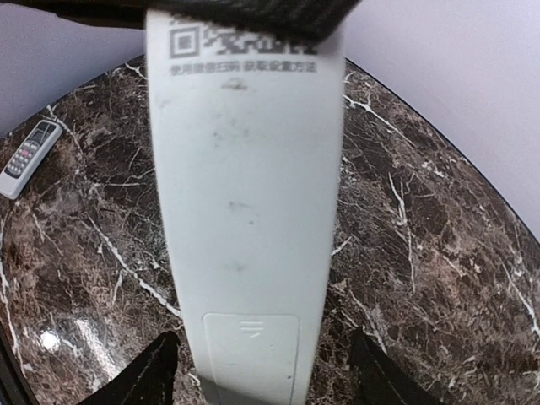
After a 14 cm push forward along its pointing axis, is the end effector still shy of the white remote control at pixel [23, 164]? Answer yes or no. Yes
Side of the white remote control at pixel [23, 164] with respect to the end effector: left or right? The answer is left.
